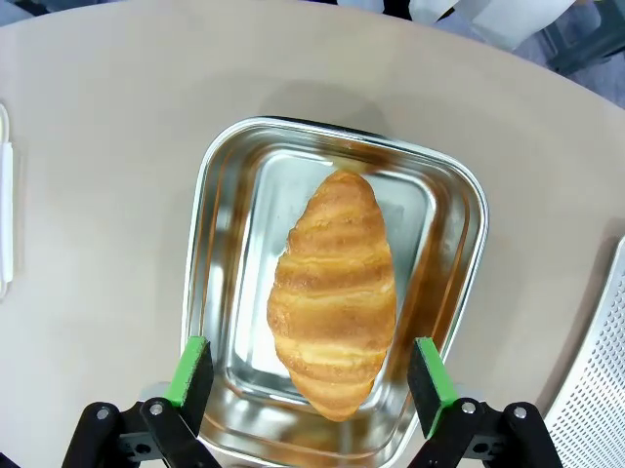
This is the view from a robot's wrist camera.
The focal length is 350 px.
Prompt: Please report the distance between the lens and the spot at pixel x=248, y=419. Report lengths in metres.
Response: 0.206m

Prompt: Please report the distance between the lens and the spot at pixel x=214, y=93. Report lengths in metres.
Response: 0.190m

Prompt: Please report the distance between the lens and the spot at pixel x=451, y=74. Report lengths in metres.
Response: 0.175m

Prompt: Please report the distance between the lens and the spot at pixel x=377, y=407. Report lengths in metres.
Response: 0.208m

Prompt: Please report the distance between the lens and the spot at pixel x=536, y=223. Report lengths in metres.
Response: 0.189m

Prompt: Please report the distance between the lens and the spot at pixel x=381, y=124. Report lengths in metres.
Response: 0.186m

